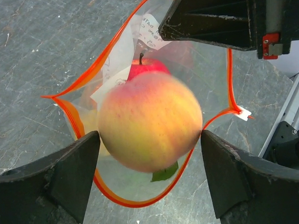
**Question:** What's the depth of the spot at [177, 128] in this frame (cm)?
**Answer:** 12.9 cm

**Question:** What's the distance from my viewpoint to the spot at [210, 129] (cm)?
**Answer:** 41.0 cm

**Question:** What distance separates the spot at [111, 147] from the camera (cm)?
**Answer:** 13.8 cm

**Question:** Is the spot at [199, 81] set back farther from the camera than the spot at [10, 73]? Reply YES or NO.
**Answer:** YES

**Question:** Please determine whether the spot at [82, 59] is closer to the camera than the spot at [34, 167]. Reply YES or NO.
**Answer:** NO

